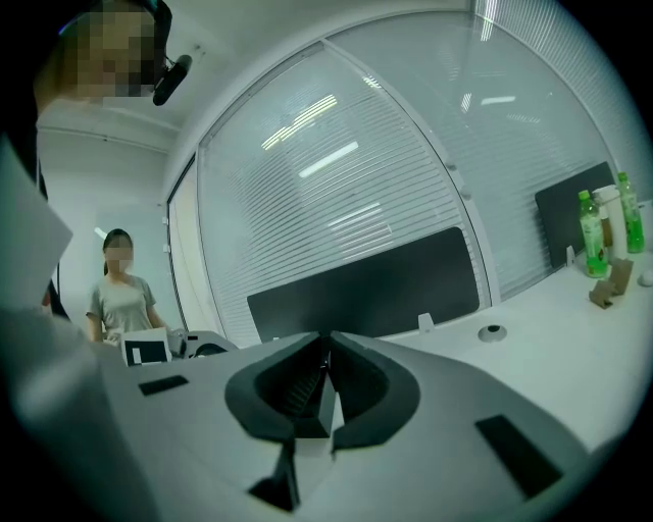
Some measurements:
Relative to the camera, is point (349, 194) nearer than point (262, 329)? Write 1 for yes and 0 for no. Answer: 1
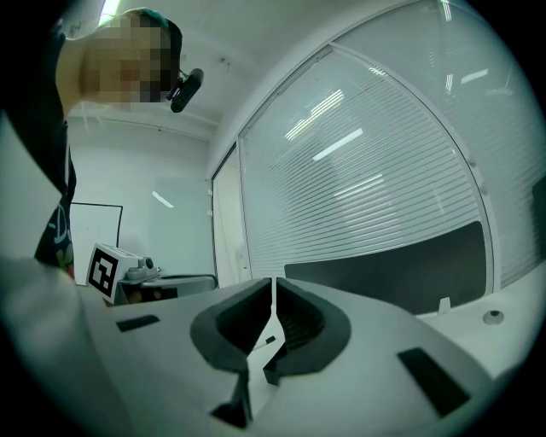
Relative to the camera, is point (192, 202) nearer than point (310, 102)? Write 1 for yes and 0 for no. Answer: 0
